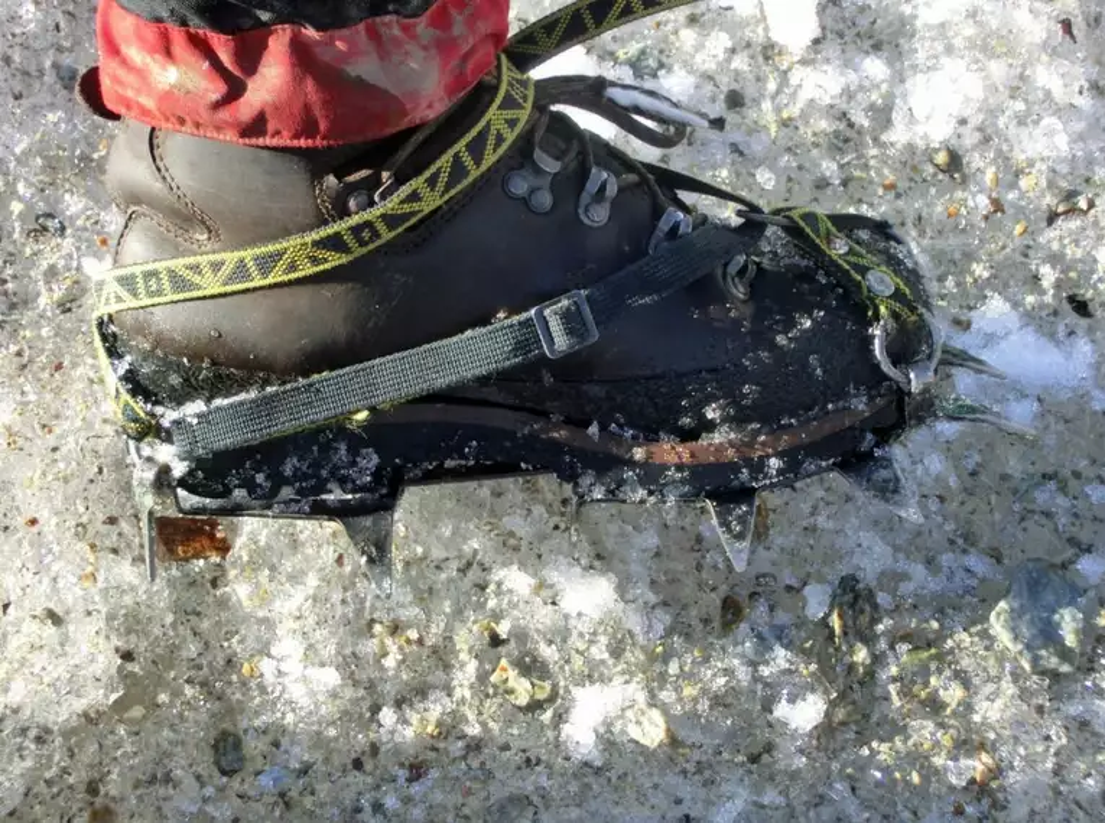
(1) How wide does the plastic buckle at (548, 331) measure?
Solution: 0.022 m
(2) Do you know how wide the green webbing strap at (460, 350) is?
Solution: 0.016 m
(3) Tell me the width of the small stone at (1042, 620) in the real world.
1: 0.042 m
2: 0.091 m
Solution: 1: 0.042 m
(4) Compare the rubber sole at (522, 452) with the small stone at (1042, 620): which one is closer to the camera?
1: the rubber sole
2: the small stone
Solution: 1: the rubber sole
